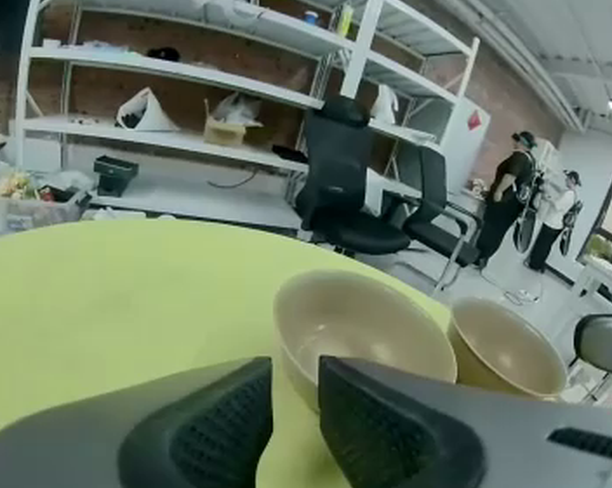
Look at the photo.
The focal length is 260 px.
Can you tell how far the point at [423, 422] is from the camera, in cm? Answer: ~5.4 cm
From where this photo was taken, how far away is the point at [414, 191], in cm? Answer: ~241.6 cm
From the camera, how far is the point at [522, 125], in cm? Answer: ~332.2 cm
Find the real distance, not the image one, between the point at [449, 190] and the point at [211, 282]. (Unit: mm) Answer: ~2695 mm
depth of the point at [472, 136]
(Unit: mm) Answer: ~2184 mm
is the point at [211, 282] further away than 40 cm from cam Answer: no
